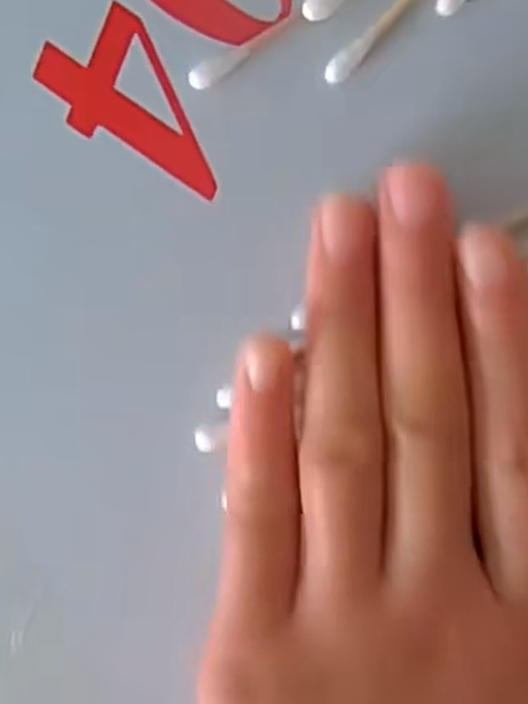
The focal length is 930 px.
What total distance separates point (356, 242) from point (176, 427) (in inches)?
2.22

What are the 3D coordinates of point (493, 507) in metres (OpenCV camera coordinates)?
(0.045, 0.030, 0.182)

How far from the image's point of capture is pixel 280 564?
0.186m

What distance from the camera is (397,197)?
7.04 inches

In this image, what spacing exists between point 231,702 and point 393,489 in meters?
0.051

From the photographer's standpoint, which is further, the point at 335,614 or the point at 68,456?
the point at 68,456

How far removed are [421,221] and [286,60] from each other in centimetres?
4.4

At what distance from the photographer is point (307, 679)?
0.178 meters

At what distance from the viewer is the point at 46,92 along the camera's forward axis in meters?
0.196

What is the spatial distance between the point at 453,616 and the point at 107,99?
0.126 m

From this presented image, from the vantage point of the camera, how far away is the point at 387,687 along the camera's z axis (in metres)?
0.174

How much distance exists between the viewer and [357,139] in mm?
191

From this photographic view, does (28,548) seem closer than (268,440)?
No

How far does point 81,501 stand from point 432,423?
0.080 metres

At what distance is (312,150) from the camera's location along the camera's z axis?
192 millimetres

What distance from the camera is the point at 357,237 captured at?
0.600ft

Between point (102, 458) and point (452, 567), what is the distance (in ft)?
0.258

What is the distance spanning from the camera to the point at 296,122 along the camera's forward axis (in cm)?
19.1

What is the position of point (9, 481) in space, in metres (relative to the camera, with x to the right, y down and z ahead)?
(-0.056, 0.028, 0.209)

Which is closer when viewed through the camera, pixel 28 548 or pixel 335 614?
pixel 335 614

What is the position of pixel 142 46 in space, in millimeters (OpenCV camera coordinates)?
(-25, -64, 193)
